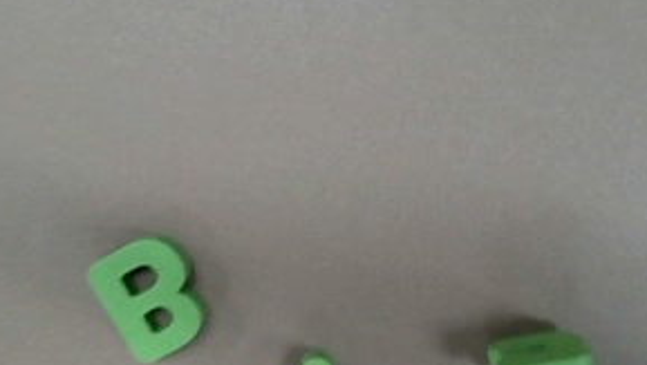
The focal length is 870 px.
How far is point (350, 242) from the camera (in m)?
0.237
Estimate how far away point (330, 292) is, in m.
0.240
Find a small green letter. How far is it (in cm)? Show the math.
Position in the image: (157, 316)
Edges: (126, 248), (181, 347)
Size in the image = √((181 - 126)² + (347 - 248)²) = 113 px
Actual size ≈ 3.1 cm
Distance from the camera = focal length · actual size / size in the image = 870 · 3.1 / 113 = 23.9 cm
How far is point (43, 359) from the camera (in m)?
0.245
